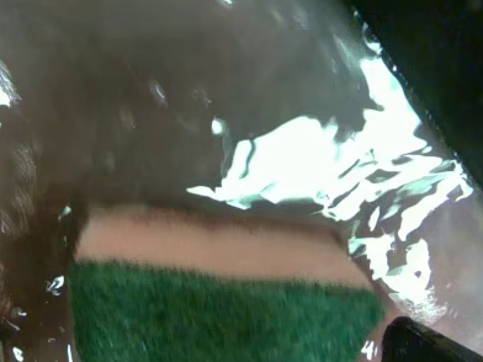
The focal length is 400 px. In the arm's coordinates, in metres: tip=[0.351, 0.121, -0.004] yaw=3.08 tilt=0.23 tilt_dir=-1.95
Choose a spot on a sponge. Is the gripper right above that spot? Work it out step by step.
Sponge: pixel (219, 329)
Going straight down, the gripper lands at: (187, 336)
Offset right in the picture ~ 0.007 m
Offset up in the picture ~ 0.005 m
Picture right, in the arm's axes = (cos(yaw), sin(yaw)) = (cos(3.08), sin(3.08)) = (-0.998, 0.062)
Picture up, in the arm's axes = (-sin(yaw), cos(yaw)) = (-0.062, -0.998)
Move = offset right * picture right + offset up * picture up = 0.007 * (-0.998, 0.062) + 0.005 * (-0.062, -0.998) = (-0.007, -0.005) m
Goal = tip + move = (0.351, 0.121) + (-0.007, -0.005) = (0.344, 0.116) m
Distance to move = sqrt((-0.007)**2 + (-0.005)**2) = 0.009 m
Lined up (within 0.02 m)? 0.009 < 0.02, so yes
